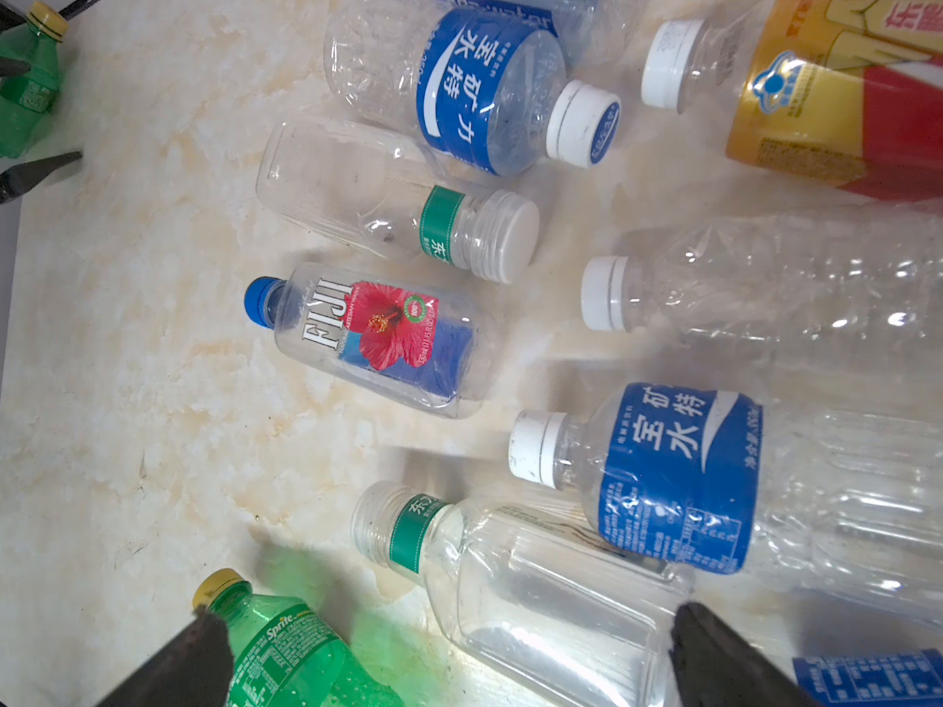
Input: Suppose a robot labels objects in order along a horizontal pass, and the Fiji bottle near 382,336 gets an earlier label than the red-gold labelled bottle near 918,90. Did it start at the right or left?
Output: Left
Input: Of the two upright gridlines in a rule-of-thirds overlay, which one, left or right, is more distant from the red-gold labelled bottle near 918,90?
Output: Left
